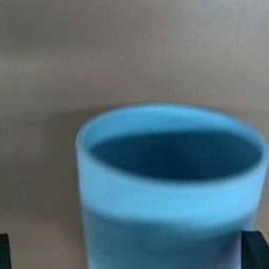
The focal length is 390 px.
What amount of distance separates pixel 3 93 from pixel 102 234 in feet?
0.277

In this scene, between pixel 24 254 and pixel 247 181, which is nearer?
pixel 247 181

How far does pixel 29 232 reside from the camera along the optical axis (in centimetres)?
21.5

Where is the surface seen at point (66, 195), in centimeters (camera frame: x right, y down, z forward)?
(-3.5, 3.1, 21.0)

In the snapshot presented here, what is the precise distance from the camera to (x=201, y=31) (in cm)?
17.9

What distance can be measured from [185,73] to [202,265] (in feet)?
0.280

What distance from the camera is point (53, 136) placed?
0.654 ft

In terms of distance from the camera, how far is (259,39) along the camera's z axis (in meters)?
0.178

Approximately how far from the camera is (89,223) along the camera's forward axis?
6.41 inches

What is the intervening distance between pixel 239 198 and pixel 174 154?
0.164 ft

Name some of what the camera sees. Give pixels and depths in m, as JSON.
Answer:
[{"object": "cup", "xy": [166, 232], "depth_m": 0.145}]

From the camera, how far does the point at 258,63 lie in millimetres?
181

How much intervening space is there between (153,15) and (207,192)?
8.6 centimetres

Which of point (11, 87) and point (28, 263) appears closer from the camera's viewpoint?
point (11, 87)

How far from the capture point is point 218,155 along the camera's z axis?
0.190 m

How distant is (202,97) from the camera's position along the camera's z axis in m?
0.188

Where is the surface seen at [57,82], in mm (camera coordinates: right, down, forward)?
(-37, -25, 189)

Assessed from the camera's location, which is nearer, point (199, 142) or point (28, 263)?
point (199, 142)
